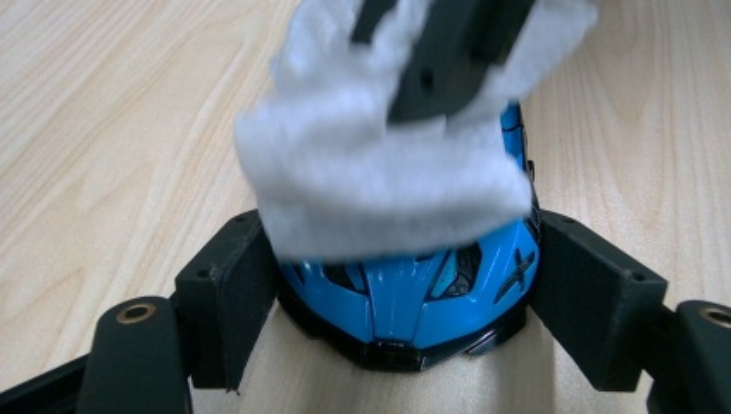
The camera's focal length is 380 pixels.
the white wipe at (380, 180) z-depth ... 67 millimetres
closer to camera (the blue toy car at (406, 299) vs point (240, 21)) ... the blue toy car at (406, 299)
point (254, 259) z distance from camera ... 77 millimetres
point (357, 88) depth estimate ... 66 millimetres
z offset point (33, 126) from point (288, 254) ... 84 millimetres
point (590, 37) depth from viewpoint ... 158 millimetres
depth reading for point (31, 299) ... 113 millimetres
